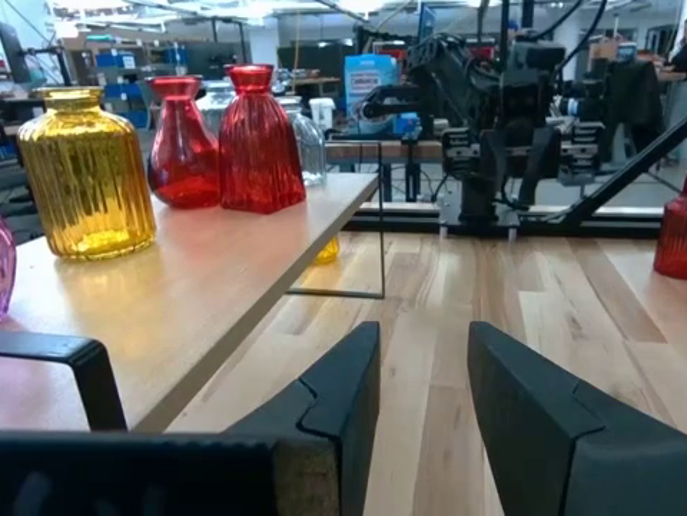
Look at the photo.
**Question:** Quick one: tapping the red vase at [262, 188] to move it nearer the yellow vase at [78, 142]. left or right side, as seen in the image?
**Answer:** Right.

**Question:** Shifting my gaze from the yellow vase at [78, 142] to the red vase at [262, 188] in this shot, do my eyes move left or right?
**Answer:** Right.

